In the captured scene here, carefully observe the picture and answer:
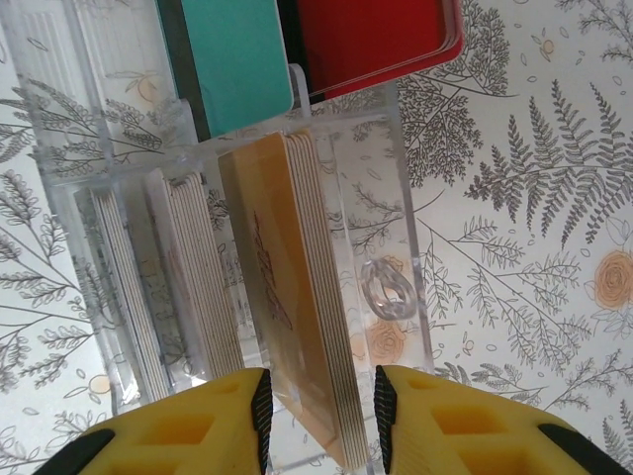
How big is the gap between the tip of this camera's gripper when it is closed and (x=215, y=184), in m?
0.107

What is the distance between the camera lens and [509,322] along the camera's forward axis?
0.773 ft

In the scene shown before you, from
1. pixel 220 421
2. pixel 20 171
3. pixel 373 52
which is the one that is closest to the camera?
pixel 220 421

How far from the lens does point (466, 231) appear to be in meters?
0.218

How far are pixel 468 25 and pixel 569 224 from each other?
0.446ft

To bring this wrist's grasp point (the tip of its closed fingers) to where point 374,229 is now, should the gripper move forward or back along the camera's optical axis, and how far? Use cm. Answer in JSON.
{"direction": "forward", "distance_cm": 10.7}

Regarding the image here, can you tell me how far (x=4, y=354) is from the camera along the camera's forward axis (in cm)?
15.6

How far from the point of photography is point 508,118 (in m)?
0.218

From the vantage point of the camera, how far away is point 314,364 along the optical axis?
0.317 ft

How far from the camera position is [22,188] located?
0.151m

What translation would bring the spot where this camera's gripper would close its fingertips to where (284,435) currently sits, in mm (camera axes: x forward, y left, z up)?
(105, 19, -67)

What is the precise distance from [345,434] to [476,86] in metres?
0.191

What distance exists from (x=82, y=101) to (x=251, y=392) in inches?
5.59

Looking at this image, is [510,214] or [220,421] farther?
[510,214]

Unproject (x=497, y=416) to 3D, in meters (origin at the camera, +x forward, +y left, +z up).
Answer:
(0.066, -0.031, -0.031)

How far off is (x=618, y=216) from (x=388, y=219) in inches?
6.75

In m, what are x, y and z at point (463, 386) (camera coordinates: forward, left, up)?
(0.077, -0.029, -0.030)

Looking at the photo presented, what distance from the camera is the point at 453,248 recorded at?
0.711 ft

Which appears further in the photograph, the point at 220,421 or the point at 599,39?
the point at 599,39

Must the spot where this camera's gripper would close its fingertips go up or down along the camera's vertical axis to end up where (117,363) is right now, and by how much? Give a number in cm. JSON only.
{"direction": "down", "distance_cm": 2.0}

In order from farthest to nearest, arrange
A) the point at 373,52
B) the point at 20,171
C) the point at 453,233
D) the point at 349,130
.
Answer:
the point at 453,233 → the point at 349,130 → the point at 20,171 → the point at 373,52

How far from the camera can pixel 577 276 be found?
0.816 feet

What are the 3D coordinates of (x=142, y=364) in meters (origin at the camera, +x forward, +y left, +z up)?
(0.172, 0.079, -0.057)

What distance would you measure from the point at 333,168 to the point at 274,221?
3.89 inches

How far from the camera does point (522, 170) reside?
0.740 ft

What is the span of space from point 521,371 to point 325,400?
199 millimetres

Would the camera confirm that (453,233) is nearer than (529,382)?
Yes
